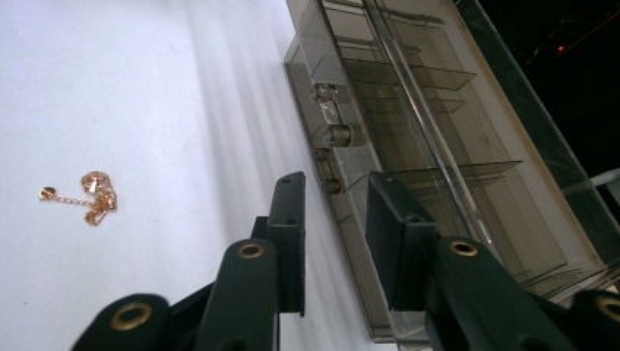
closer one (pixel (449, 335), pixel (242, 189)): Pixel (449, 335).
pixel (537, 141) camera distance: 23 centimeters.
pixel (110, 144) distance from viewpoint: 20 centimeters.
